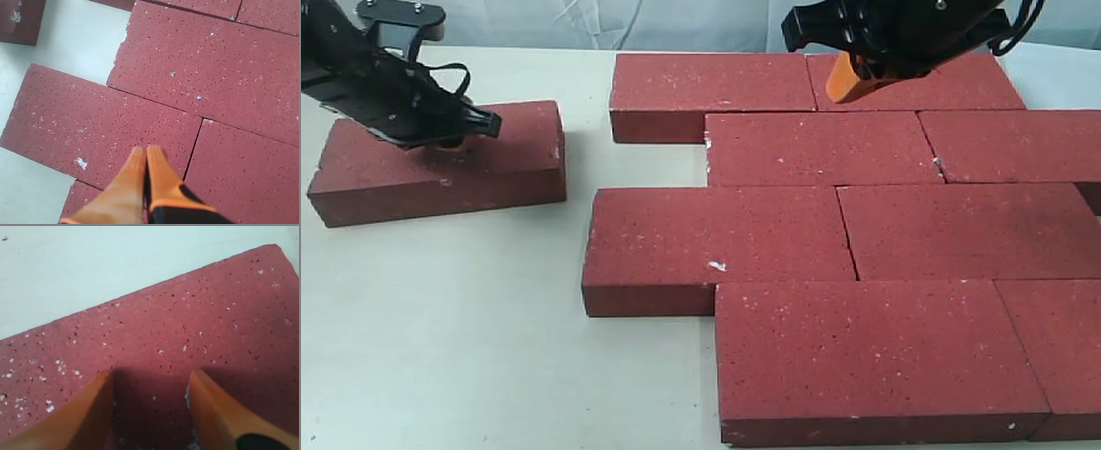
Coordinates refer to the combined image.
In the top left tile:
forward reach from the fingertips to the back-row brick @ (103,121): 15.9 centimeters
the back-row brick @ (103,121) horizontal side vs hand: Left
